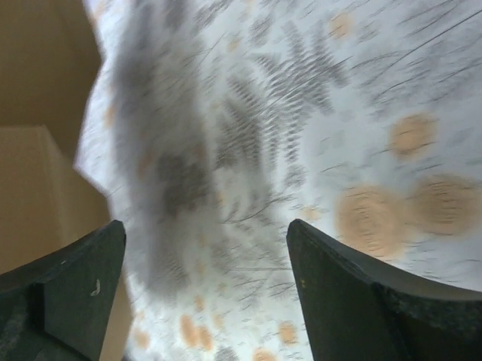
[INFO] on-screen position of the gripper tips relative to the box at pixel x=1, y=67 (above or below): Below
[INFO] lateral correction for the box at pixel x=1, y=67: Left
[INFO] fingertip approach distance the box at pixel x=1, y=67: 14cm
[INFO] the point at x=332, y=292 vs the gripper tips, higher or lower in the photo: Lower
